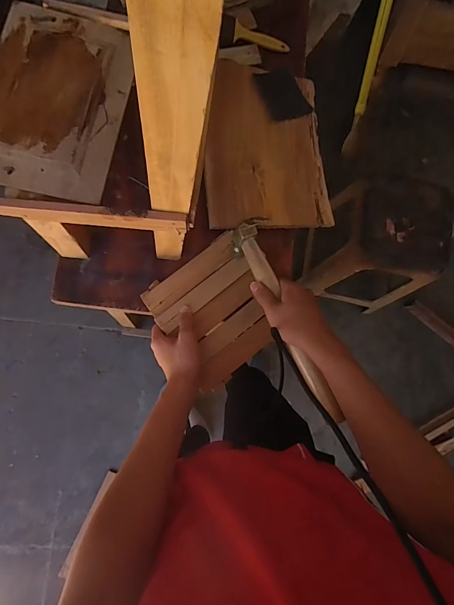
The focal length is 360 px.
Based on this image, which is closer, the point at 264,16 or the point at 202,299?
the point at 202,299

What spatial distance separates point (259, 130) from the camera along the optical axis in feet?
2.11

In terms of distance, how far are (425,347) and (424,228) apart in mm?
540

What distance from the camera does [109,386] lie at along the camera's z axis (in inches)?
52.66

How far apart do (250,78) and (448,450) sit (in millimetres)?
1319

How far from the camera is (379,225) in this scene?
36.40 inches

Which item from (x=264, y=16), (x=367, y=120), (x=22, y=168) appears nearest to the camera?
(x=22, y=168)

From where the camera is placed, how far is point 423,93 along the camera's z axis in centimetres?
149.7

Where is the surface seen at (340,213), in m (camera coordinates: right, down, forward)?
(0.338, -0.266, 1.060)

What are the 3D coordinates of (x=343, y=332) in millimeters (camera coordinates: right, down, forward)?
(418, 108, 1275)

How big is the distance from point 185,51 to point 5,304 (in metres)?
1.50

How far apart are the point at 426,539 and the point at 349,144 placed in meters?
1.37

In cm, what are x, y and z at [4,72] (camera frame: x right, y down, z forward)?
(-24.6, -25.3, 39.3)

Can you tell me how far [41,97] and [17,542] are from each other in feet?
4.59

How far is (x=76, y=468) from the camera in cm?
126.9

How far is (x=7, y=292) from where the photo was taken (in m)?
1.40

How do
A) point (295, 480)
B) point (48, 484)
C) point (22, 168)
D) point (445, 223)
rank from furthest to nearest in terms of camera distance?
point (48, 484)
point (445, 223)
point (295, 480)
point (22, 168)

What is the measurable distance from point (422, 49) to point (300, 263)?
3.108 ft

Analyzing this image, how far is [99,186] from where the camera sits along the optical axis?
38.8cm

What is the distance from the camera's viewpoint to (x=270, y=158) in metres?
0.64

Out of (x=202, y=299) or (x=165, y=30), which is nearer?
(x=165, y=30)

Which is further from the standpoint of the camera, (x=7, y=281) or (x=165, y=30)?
(x=7, y=281)

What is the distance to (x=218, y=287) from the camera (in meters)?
0.59
